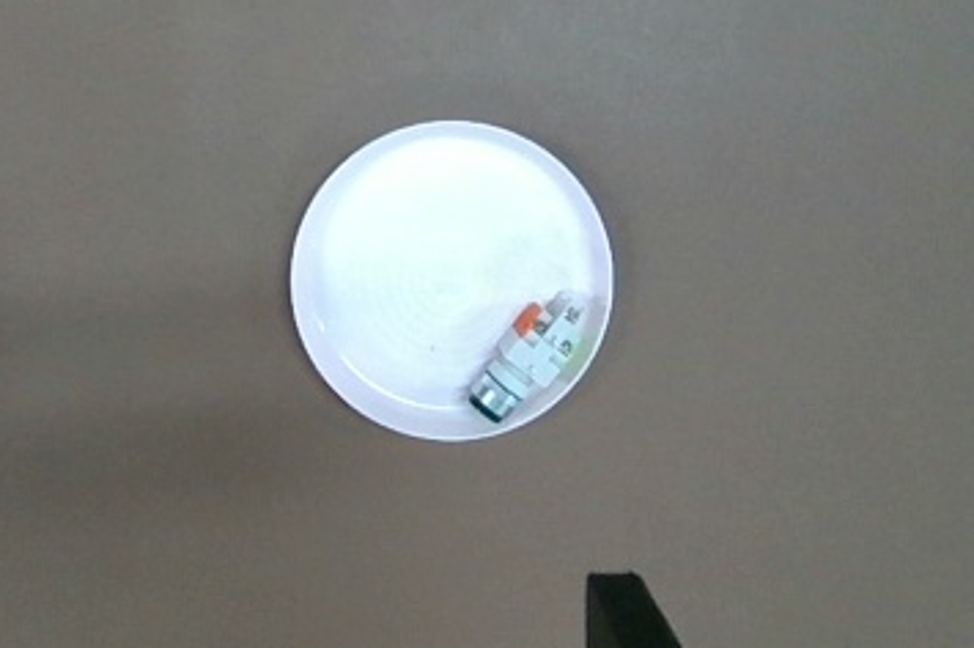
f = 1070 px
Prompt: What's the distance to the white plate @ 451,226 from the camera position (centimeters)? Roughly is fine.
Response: It's roughly 62 centimeters from the lens.

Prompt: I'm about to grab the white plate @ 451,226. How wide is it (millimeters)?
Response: Maybe 183 millimeters.

